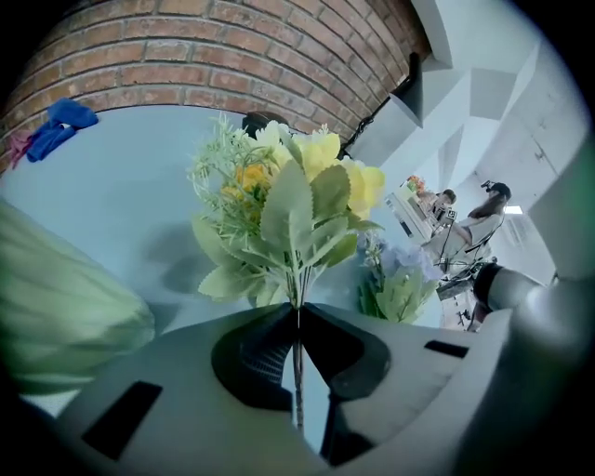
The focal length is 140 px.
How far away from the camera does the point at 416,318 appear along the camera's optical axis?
12.2 centimetres

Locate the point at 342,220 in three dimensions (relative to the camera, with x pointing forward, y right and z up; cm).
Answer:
(9.9, 3.4, 1.1)

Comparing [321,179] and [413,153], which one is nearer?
[321,179]

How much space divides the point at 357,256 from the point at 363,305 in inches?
3.25

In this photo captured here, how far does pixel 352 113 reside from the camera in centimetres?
45.1

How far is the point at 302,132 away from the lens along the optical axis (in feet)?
1.526

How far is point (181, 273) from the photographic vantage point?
96 mm

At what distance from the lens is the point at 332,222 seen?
0.099 meters

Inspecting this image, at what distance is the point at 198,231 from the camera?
0.106m

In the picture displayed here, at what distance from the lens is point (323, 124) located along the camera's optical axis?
1.520 ft

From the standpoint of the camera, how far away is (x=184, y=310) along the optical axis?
84 millimetres

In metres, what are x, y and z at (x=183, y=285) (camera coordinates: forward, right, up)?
(0.092, -0.091, -0.040)

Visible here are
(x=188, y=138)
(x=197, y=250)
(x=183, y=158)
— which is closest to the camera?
(x=197, y=250)

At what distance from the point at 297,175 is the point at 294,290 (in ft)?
0.260

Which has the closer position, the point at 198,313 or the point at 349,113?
the point at 198,313

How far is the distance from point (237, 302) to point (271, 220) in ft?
0.249

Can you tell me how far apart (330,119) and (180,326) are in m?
0.685
